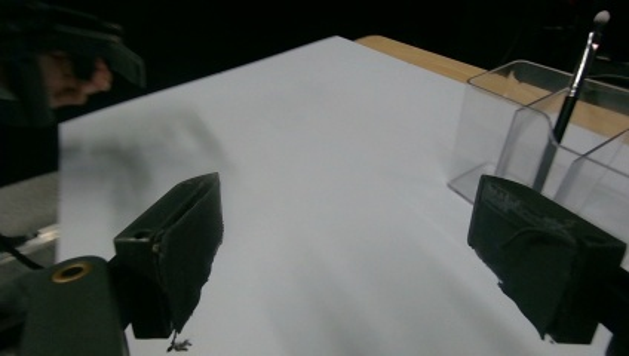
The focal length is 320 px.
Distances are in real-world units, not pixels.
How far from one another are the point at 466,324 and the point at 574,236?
167 millimetres

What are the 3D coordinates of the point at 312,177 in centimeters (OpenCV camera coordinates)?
(-0.2, 0.0, 32.6)

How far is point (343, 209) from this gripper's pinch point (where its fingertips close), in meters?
0.177

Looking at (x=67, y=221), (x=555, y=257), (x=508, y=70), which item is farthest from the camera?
(x=67, y=221)

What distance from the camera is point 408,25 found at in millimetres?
1434

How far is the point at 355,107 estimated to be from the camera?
0.424 metres

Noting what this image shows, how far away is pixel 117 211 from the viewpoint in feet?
1.045

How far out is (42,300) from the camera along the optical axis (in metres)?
0.052

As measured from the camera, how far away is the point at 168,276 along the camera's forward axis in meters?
0.065

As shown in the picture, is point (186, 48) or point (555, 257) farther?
point (186, 48)

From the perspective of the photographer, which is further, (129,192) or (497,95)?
(129,192)

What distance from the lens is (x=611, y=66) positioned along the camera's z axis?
174.8 centimetres

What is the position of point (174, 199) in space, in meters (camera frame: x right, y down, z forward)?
(-0.033, 0.005, 0.077)

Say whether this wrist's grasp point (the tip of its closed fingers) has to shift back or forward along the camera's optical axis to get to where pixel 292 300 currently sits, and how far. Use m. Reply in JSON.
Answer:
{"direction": "forward", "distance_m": 0.115}

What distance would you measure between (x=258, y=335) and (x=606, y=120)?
0.273 meters

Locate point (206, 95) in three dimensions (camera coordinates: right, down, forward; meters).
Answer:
(-0.165, -0.126, 0.497)

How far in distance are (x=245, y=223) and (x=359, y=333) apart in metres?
0.136

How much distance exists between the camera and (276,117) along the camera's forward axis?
42.2cm

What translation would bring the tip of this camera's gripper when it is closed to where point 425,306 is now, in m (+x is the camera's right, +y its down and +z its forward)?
(0.065, 0.079, 0.101)

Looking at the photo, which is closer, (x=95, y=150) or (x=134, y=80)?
(x=134, y=80)

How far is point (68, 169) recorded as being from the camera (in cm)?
38.6

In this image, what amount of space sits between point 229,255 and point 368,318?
0.120 meters

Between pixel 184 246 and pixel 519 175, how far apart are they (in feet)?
0.749

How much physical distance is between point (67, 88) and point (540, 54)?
68.75 inches

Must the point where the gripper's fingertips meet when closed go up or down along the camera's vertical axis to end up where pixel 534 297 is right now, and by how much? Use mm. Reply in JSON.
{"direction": "down", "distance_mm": 20}

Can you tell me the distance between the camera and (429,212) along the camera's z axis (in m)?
0.274

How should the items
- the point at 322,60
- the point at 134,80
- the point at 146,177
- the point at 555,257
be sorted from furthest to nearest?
the point at 322,60 > the point at 146,177 > the point at 134,80 > the point at 555,257
